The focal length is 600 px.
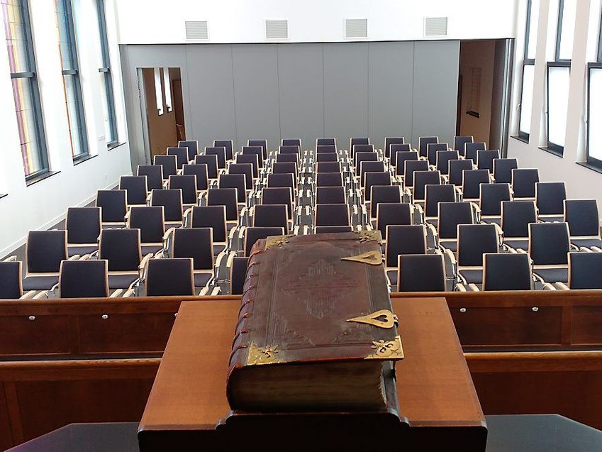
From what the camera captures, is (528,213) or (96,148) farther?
(96,148)

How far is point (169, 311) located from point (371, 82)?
11.5 m

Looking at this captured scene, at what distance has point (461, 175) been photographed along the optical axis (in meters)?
9.57

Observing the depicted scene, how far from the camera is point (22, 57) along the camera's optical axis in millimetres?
9674

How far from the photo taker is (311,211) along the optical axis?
879 cm

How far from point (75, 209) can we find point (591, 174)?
7607 millimetres

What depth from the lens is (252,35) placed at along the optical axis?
1389cm

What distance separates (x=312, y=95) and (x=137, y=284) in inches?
376

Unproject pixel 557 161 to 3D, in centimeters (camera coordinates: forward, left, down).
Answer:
(1083, -459, -115)

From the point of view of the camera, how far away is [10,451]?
1975 millimetres

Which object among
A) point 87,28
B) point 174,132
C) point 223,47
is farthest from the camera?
point 174,132

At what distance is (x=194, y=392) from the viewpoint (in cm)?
155

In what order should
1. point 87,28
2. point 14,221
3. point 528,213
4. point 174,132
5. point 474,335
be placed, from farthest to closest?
1. point 174,132
2. point 87,28
3. point 14,221
4. point 528,213
5. point 474,335

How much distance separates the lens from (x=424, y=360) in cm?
167

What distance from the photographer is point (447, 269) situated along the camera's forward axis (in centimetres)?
724

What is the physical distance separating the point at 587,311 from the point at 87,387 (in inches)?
120

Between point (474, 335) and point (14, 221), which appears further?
point (14, 221)

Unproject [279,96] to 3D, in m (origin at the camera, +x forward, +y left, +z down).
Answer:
(14.44, 0.51, -3.11)

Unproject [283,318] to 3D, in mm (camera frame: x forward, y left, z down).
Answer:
(1431, 41, 221)

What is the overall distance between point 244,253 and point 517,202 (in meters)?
3.22

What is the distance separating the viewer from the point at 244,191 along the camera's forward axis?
28.9ft

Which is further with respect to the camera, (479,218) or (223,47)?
(223,47)

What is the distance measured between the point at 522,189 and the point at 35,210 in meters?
7.38
